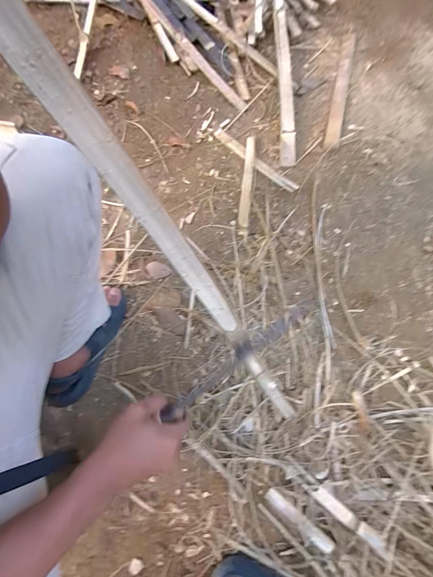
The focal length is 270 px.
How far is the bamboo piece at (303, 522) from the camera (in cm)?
52.8
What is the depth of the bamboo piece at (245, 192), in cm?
76.5
